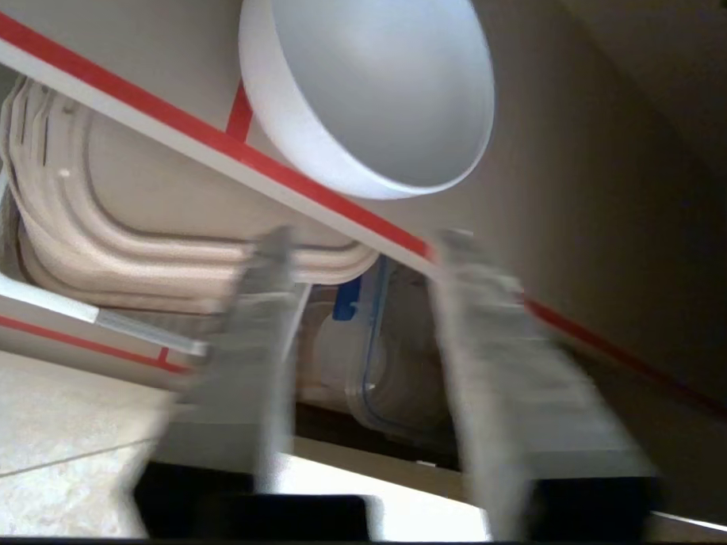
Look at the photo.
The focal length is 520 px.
| depth of the spot at (328,230) (metres) | 0.345 |
| farther from viewpoint the spot at (499,106) vs the spot at (170,74) | spot at (499,106) |
| depth separation the spot at (319,54) to the spot at (711,368) (metres) | 0.292 |
| the spot at (219,154) depth from viewpoint (metres) | 0.207 |
